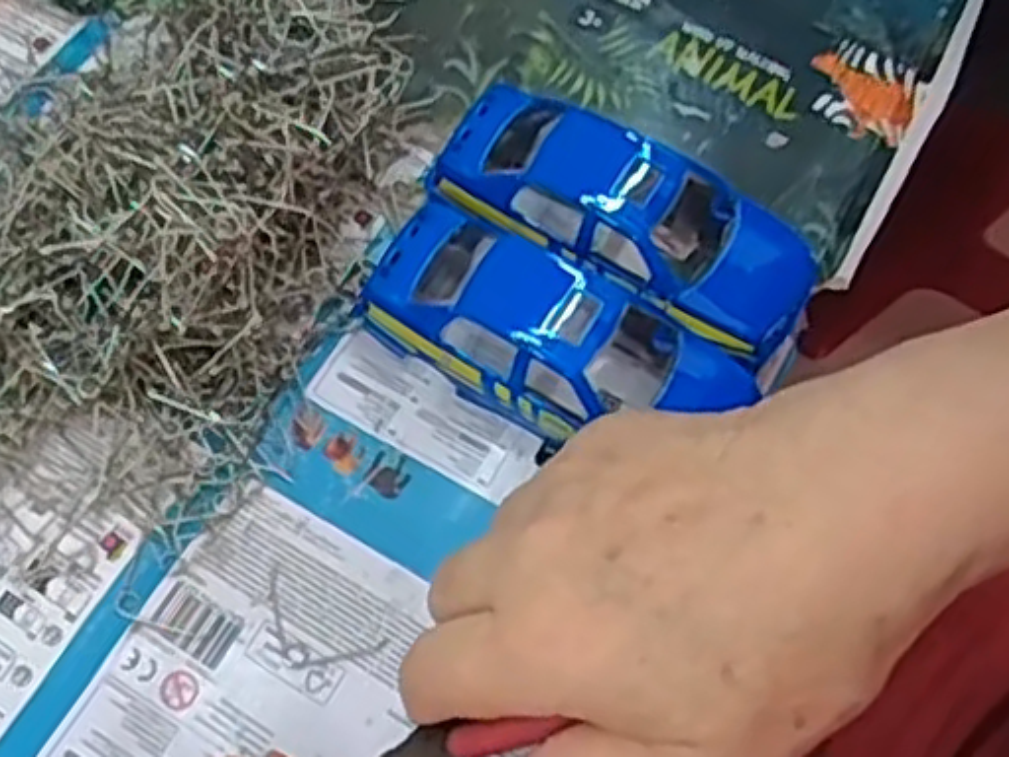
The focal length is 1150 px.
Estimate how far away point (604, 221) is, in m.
0.362
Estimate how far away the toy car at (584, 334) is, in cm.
36.5
